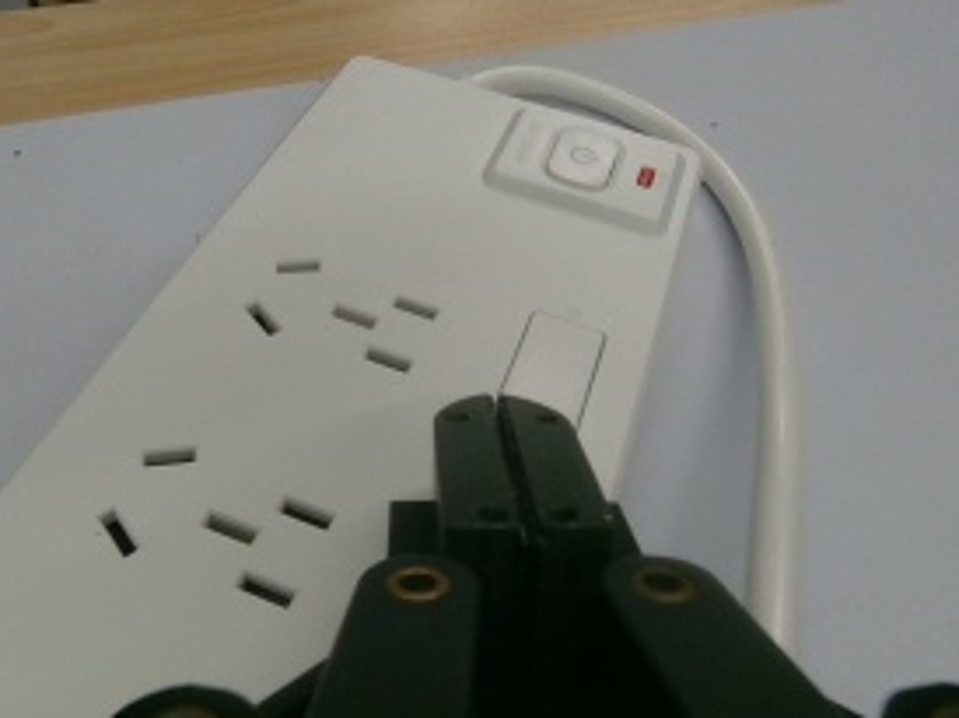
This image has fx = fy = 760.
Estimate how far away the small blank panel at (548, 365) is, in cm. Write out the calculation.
True size ~ 1.4 cm
Edge pixels: (516, 355), (592, 380)
Size in pixels = sqrt((592 - 516)**2 + (380 - 355)**2) = 80 px
Distance from the camera = focal length * true size / size in pixels = 760 * 1.4 / 80 = 13.3 cm
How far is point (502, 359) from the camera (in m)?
0.131
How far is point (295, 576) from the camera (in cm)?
10.7
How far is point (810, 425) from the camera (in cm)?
15.9
